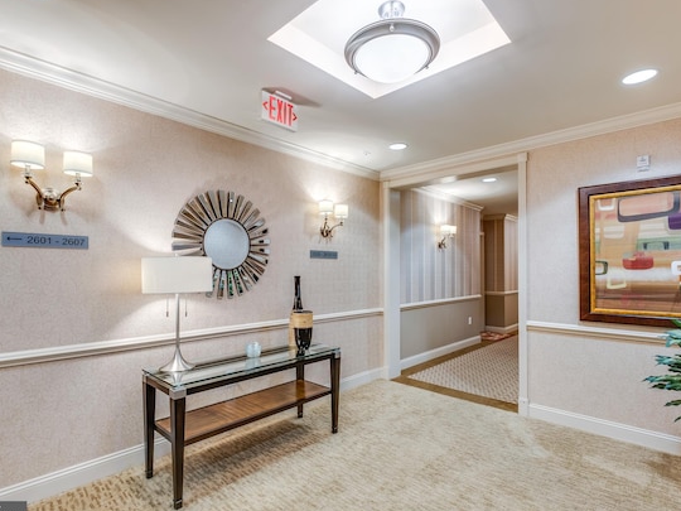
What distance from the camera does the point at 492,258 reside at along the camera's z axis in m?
7.54

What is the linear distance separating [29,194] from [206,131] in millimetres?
1242

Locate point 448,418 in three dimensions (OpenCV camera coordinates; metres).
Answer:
(0.97, 1.46, 3.27)

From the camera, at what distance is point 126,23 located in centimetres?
179

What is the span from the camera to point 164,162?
269cm

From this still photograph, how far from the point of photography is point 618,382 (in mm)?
2857

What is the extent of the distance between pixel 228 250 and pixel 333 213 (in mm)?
1248

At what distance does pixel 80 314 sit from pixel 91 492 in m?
1.07

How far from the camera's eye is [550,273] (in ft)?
10.5

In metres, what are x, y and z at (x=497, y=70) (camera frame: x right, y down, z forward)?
(0.93, -1.09, 2.17)

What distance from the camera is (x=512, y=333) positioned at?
287 inches

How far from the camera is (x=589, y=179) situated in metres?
3.02

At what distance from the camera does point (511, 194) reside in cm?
573

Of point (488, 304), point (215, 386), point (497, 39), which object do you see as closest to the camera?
point (497, 39)

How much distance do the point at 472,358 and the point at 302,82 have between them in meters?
4.60

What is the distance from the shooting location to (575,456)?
8.52 feet

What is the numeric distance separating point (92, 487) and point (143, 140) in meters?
2.26

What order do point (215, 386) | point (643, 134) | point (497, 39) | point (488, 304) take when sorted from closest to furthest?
point (497, 39), point (215, 386), point (643, 134), point (488, 304)

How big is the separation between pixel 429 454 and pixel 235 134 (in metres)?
2.92

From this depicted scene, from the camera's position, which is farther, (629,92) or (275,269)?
(275,269)

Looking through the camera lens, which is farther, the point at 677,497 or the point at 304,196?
the point at 304,196

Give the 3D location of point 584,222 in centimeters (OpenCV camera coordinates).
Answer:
(201, -27, 302)

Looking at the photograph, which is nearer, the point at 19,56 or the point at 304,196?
the point at 19,56
